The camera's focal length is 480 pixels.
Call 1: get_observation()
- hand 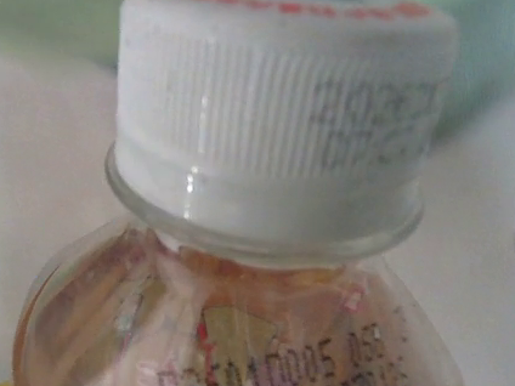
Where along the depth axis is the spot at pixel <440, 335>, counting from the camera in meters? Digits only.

0.280

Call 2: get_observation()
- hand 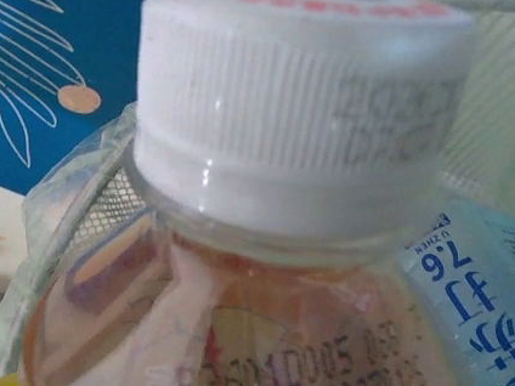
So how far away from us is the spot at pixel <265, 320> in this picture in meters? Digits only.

0.060

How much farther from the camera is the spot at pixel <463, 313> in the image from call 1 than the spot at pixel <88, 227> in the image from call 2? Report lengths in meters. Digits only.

0.083

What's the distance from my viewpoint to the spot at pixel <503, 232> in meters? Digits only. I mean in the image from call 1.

0.275

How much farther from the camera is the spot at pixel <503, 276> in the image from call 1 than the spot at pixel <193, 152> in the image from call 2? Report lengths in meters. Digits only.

0.210

